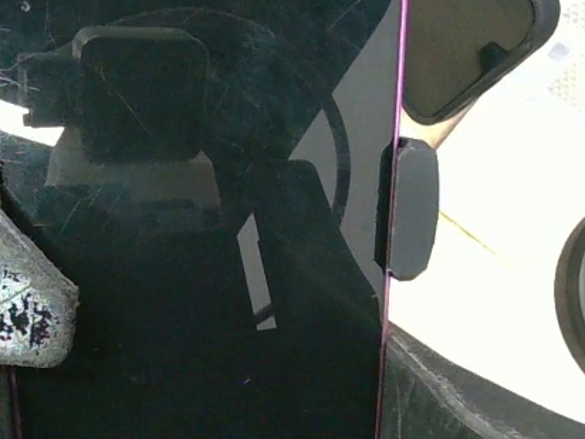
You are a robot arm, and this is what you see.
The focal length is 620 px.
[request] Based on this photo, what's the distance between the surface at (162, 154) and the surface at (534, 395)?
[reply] ~251 mm
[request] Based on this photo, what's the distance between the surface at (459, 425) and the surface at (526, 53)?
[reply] ~176 mm
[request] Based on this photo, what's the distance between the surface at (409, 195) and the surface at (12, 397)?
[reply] ~81 mm
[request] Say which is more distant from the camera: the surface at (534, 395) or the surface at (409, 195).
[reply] The surface at (534, 395)
